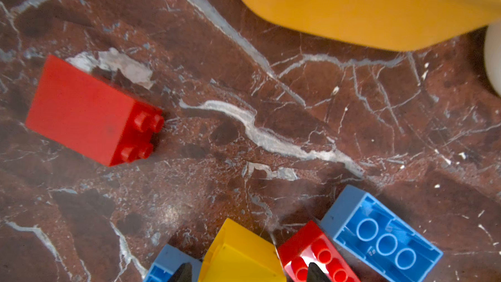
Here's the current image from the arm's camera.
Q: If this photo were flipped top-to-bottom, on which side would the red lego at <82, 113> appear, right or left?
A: Left
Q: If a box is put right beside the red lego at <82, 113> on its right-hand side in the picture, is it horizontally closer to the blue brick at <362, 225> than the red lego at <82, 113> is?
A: Yes
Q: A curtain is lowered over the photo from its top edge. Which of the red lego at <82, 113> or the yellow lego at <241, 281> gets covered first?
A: The red lego
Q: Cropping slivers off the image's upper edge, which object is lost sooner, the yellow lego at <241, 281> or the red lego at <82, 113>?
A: The red lego
